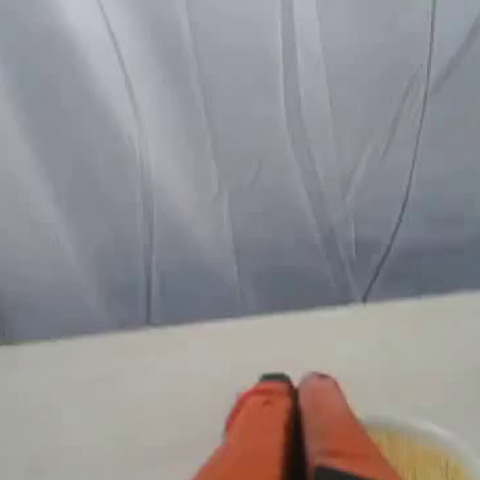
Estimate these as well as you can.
the bowl at (471, 468) in-plane fingertip correction (cm; use signs: + is left and up): -10, -18
the bowl at (471, 468) ahead of fingertips along the tool axis (cm): 21
